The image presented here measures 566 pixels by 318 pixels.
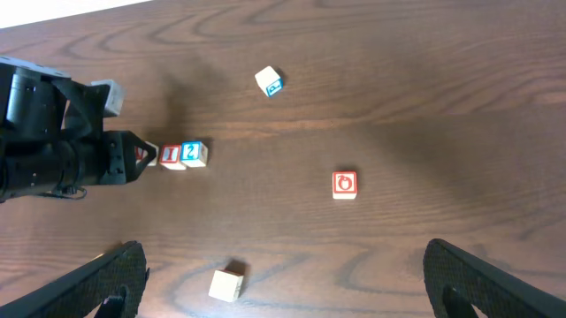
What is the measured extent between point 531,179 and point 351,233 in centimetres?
24.2

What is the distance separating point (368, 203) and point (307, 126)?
146 mm

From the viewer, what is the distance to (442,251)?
0.270 feet

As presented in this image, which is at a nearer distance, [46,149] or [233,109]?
[46,149]

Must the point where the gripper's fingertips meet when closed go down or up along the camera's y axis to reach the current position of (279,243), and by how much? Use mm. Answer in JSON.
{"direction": "down", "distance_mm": 82}

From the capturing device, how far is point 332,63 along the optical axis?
18.75 inches

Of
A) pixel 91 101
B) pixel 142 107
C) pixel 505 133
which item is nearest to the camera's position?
pixel 91 101

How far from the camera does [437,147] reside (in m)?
0.40

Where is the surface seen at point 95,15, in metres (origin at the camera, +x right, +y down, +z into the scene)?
(-0.399, -0.307, 0.612)

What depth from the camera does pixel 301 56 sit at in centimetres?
49.1

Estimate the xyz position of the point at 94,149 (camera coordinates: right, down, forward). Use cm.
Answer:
(-21.2, -0.9, 32.5)

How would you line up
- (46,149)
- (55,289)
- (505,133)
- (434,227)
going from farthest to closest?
(505,133)
(434,227)
(46,149)
(55,289)

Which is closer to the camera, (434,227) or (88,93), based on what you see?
(88,93)

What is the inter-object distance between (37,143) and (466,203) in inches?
19.19

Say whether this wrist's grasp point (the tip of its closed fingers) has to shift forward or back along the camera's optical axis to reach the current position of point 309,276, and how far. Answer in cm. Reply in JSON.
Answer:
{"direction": "forward", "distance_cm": 27.7}

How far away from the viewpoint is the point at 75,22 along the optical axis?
61.4 cm

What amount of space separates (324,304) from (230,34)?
1.552 ft

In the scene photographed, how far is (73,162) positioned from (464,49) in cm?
55.4

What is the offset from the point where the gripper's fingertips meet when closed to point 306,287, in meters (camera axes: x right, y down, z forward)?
(0.034, 0.132, 0.273)

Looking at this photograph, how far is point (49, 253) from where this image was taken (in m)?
0.44

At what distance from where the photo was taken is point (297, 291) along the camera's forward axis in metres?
0.37

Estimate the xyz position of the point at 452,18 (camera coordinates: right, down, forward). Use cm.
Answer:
(28.4, -23.1, 46.9)

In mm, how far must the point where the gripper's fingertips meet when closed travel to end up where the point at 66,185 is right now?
301

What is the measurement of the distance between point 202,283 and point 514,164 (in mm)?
447

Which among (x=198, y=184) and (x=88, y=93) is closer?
(x=88, y=93)

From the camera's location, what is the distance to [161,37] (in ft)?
1.83

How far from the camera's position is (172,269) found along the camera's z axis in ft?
1.32
